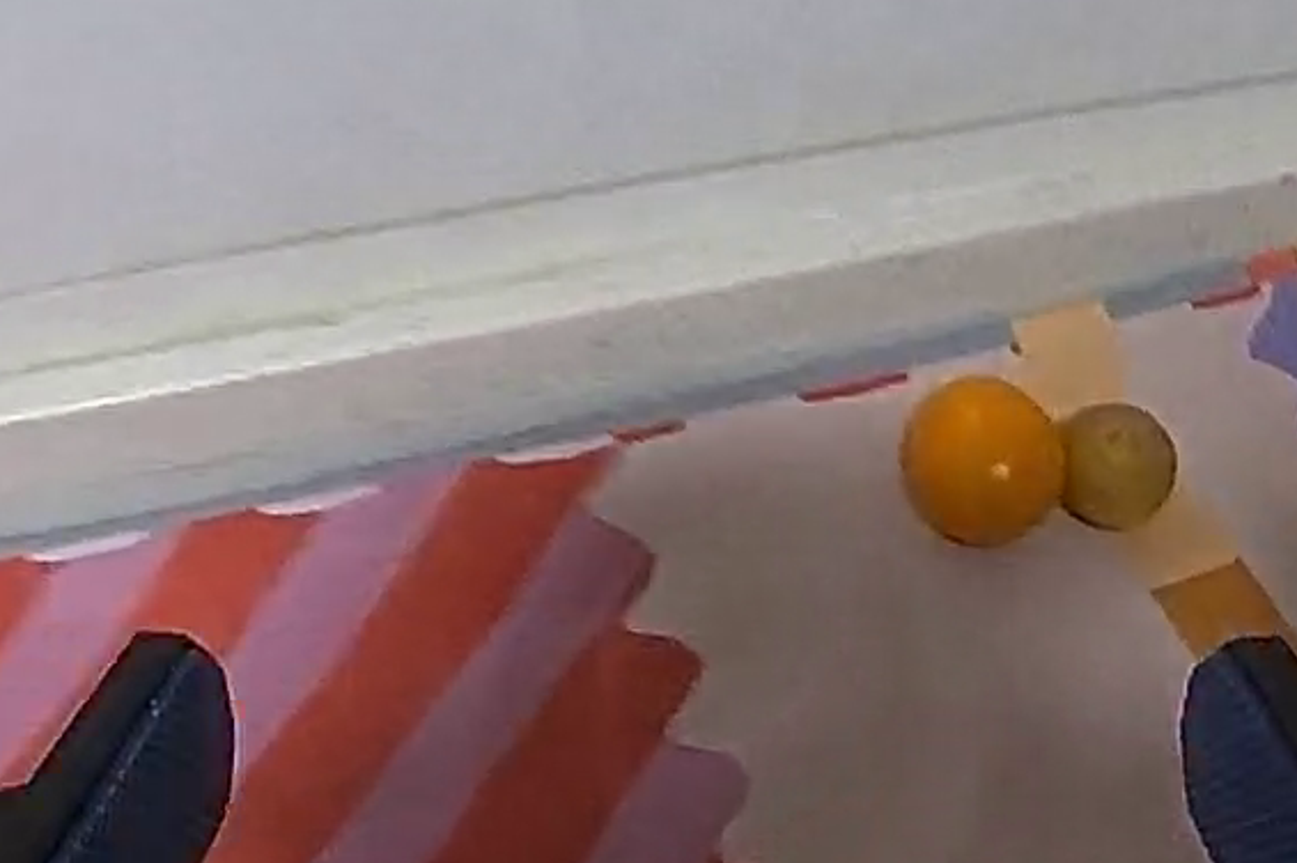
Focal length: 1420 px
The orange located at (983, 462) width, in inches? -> 1.4 inches
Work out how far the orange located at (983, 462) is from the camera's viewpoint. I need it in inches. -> 11.2 inches
